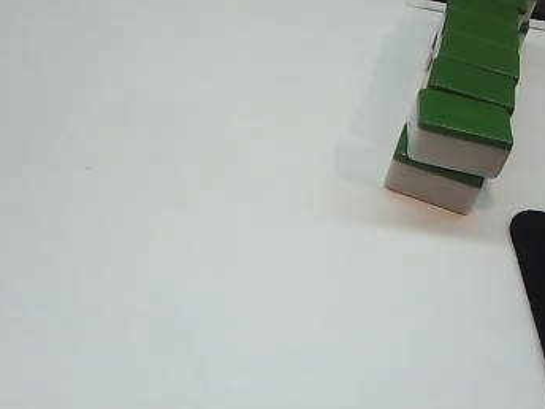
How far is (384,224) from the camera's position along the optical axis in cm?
32.7

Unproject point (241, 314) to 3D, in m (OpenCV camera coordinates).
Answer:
(-0.012, 0.041, 0.270)

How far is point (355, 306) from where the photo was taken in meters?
0.283

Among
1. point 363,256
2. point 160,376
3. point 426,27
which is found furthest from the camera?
point 426,27

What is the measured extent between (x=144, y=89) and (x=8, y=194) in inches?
4.15

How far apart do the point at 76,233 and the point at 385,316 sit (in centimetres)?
12.6

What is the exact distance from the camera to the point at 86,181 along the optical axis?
311mm

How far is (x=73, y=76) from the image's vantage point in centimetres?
37.3

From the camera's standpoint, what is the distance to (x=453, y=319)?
28.8 cm

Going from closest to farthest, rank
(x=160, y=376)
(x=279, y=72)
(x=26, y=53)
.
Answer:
(x=160, y=376) < (x=26, y=53) < (x=279, y=72)

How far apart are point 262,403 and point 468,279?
11.5cm

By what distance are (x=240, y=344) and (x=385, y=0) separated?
1.149 ft

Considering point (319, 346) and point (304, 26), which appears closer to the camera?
point (319, 346)

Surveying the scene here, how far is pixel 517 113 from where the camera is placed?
43.4cm

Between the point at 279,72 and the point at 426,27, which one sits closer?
the point at 279,72

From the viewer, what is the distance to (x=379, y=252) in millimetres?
311

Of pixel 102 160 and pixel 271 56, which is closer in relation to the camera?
pixel 102 160

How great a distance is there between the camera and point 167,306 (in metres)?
0.266

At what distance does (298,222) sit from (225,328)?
72 millimetres

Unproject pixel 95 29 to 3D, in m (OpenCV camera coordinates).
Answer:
(-0.101, -0.101, 0.415)

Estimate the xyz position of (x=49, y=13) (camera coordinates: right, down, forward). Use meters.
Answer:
(-0.129, -0.111, 0.420)

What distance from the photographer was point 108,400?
23.2 cm

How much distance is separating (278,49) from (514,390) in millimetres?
252
